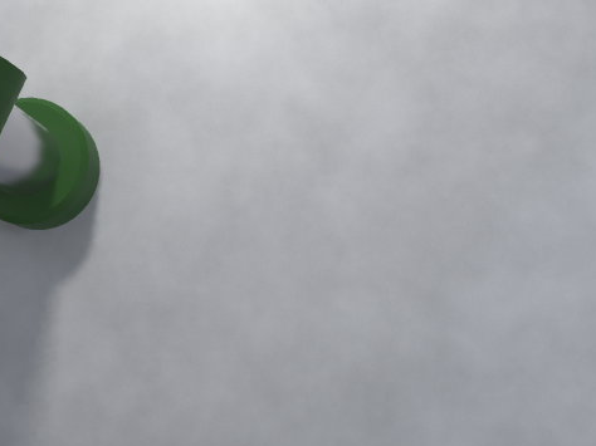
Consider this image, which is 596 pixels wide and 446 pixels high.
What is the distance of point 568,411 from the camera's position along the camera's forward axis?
0.518 meters

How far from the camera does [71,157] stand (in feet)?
1.689

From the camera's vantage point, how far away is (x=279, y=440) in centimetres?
52.1

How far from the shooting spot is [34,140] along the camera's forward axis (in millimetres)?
469

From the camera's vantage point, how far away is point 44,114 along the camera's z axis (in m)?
0.519

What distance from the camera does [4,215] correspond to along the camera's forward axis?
0.512 metres

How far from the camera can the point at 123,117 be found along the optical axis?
0.553 m

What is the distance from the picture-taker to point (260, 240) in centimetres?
53.9

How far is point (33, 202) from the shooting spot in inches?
20.15
